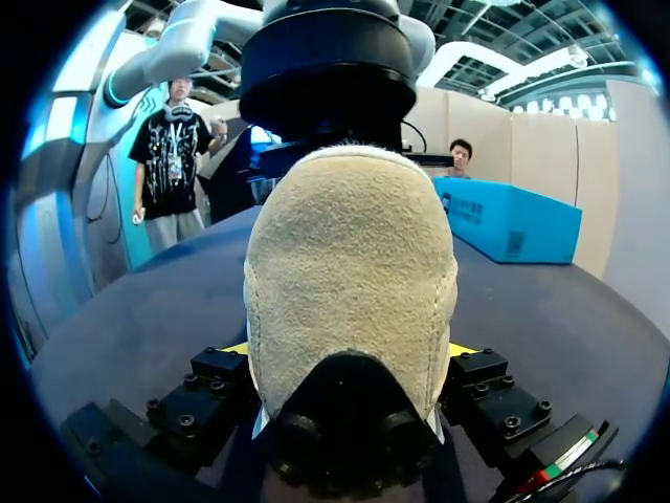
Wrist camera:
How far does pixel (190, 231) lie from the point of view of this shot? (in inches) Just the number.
42.7

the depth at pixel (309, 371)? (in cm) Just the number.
6.4

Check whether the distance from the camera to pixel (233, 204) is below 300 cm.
Yes

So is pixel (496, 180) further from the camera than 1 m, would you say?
Yes

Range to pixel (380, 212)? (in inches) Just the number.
2.7

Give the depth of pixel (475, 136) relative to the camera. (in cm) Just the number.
167.1

